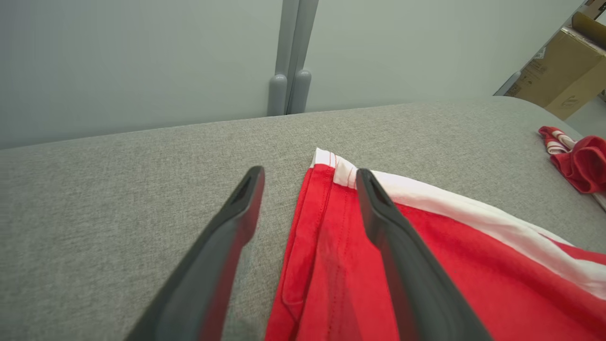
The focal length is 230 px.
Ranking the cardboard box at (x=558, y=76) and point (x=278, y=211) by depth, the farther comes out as the cardboard box at (x=558, y=76).
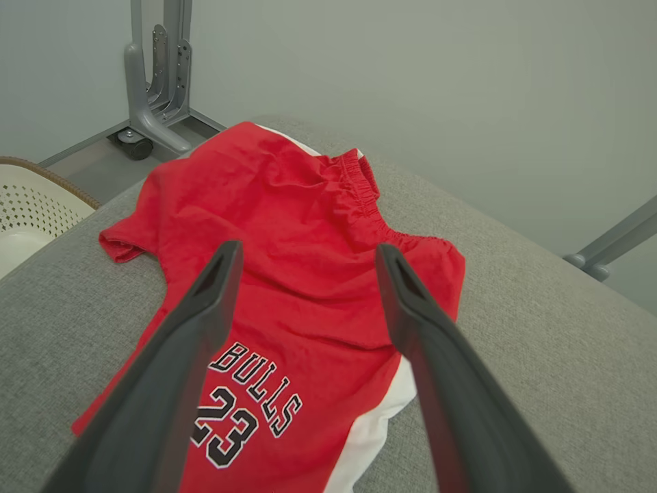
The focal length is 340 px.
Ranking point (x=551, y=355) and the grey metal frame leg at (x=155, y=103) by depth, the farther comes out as the grey metal frame leg at (x=155, y=103).
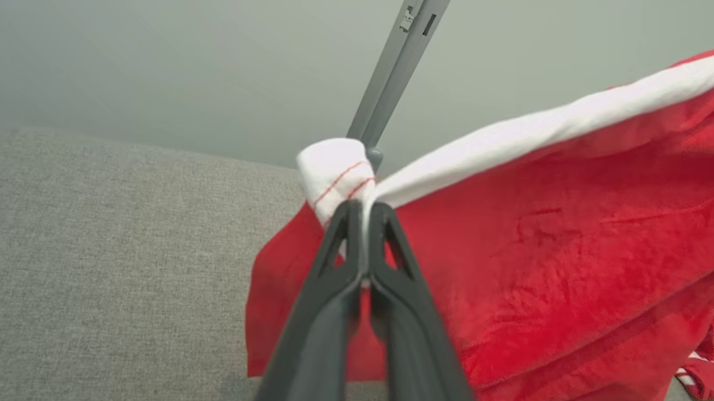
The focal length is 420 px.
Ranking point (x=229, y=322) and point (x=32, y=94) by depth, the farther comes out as point (x=32, y=94).
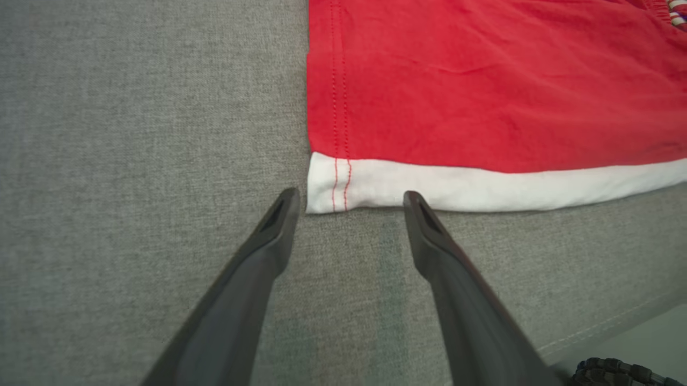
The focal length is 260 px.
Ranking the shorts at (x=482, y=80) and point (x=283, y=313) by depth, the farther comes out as the shorts at (x=482, y=80).
